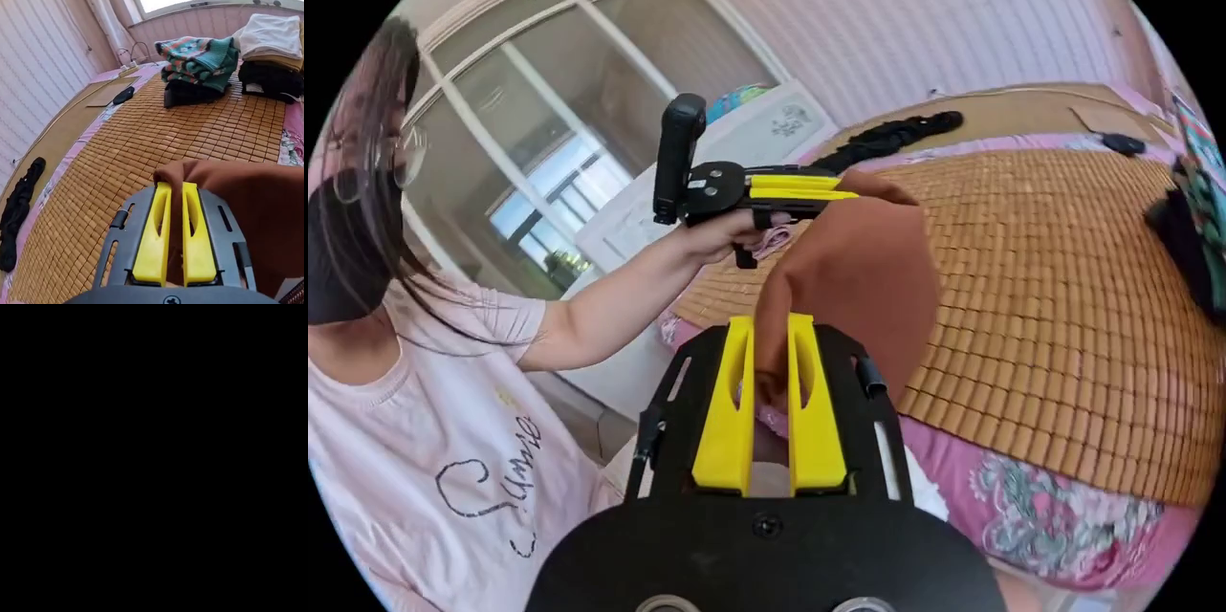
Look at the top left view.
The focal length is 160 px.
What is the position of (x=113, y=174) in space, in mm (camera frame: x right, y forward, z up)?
(-144, 571, -81)

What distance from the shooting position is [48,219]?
0.580 meters

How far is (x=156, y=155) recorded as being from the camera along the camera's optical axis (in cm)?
54.5

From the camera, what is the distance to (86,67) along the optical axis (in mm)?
1619

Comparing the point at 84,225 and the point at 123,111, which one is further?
the point at 123,111

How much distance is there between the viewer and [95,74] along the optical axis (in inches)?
68.25

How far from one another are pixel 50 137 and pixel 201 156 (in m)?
1.221

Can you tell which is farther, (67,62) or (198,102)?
(67,62)

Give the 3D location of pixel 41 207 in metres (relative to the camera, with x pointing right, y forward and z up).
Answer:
(-0.579, 0.664, -0.246)

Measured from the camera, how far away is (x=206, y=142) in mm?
497

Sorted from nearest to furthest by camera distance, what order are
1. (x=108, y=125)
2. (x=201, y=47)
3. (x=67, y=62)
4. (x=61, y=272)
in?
(x=61, y=272) → (x=201, y=47) → (x=108, y=125) → (x=67, y=62)

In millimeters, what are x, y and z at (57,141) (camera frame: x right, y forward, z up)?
(-683, 1042, 99)

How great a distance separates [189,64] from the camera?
1.832ft

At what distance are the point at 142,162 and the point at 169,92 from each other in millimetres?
371

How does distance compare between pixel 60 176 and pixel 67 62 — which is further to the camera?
pixel 67 62

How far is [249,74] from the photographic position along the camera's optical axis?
0.502 m

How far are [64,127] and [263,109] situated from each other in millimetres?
1288

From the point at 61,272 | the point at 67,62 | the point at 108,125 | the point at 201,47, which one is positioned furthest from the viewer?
the point at 67,62

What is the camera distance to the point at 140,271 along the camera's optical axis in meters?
0.055

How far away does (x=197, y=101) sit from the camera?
25.20 inches

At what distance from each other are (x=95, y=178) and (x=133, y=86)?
28.15 inches

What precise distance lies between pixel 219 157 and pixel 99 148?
20.72 inches

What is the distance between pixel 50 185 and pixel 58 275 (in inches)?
18.60
